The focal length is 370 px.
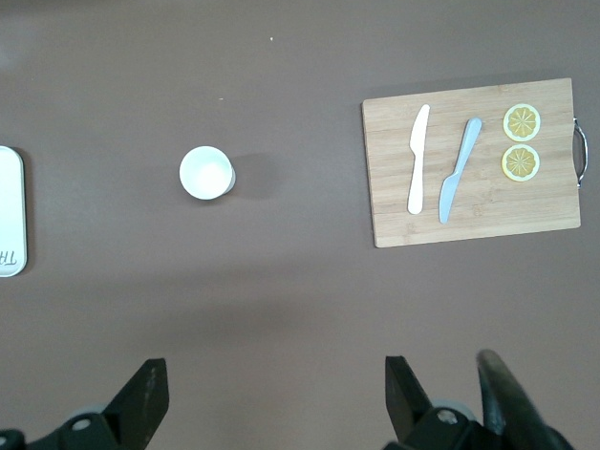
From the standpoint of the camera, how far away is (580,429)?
24.22 inches

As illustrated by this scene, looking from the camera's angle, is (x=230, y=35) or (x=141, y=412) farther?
(x=230, y=35)

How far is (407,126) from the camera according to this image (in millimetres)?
593

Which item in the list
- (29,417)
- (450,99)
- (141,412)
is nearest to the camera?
(141,412)

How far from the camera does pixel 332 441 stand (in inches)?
24.74

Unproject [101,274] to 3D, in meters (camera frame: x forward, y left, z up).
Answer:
(0.627, 0.338, -0.085)

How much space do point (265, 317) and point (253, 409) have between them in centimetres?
16.2

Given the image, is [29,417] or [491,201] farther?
[29,417]

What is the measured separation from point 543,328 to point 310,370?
395mm

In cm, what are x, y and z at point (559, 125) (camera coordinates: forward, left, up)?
(58.6, -41.5, 15.9)

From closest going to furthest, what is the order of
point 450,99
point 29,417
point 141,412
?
point 141,412
point 450,99
point 29,417

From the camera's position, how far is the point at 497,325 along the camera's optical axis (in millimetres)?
612

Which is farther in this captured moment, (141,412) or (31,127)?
(31,127)

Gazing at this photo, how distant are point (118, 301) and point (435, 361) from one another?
54.7cm

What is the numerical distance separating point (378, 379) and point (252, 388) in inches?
8.47

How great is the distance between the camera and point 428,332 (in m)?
0.616

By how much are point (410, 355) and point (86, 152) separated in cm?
64.4

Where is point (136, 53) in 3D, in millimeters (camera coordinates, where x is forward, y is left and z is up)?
(610, 272, 284)

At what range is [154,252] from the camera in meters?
0.623

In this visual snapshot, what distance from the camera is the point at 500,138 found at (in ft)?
1.933

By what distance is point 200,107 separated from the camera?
0.611 metres

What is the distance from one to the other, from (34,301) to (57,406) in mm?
189

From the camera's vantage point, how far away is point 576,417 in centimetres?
61.5
